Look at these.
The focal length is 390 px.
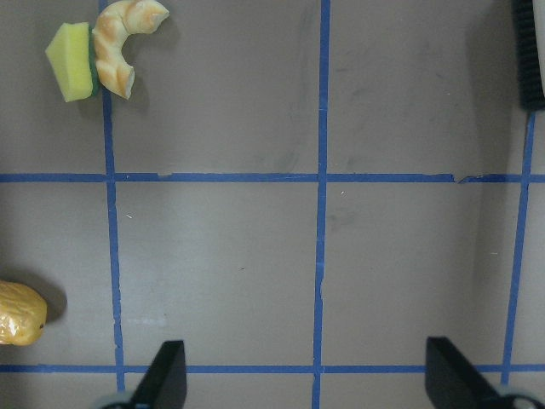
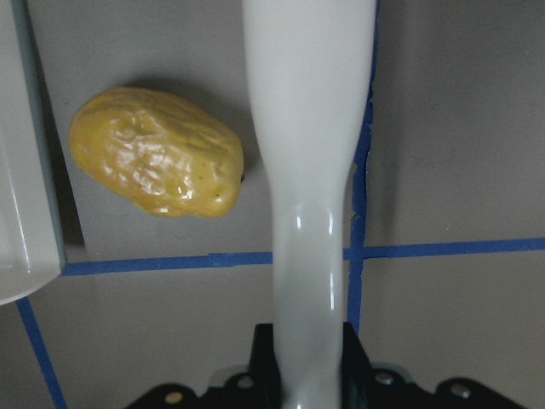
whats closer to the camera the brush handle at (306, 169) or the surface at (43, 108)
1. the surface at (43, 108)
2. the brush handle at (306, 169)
2
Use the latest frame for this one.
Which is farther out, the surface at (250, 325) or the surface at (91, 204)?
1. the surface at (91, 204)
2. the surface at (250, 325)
2
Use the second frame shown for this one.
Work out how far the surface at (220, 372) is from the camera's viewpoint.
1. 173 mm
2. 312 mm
2
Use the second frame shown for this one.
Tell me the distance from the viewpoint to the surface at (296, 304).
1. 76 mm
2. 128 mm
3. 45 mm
2
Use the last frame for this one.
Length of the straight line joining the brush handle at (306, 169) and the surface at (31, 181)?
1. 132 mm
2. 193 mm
2
